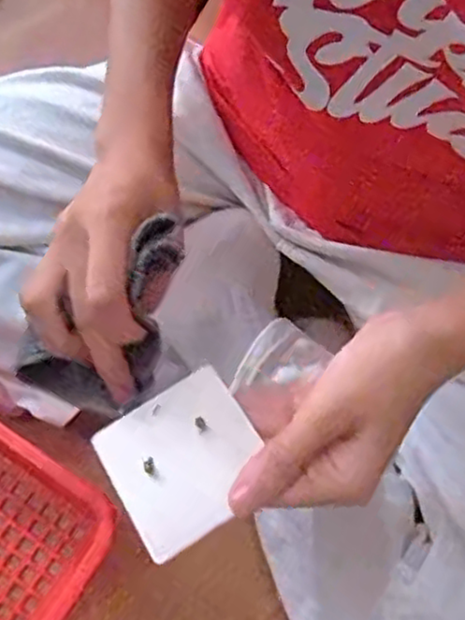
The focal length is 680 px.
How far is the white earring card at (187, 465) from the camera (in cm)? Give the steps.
Edges: (122, 503), (250, 422)
Physical span ≈ 7.2 cm
Apparent span = √((250 − 122)² + (503 − 422)²) = 151 px
Depth = focal length × physical span ÷ apparent span = 680 × 7.2 ÷ 151 = 32.4 cm
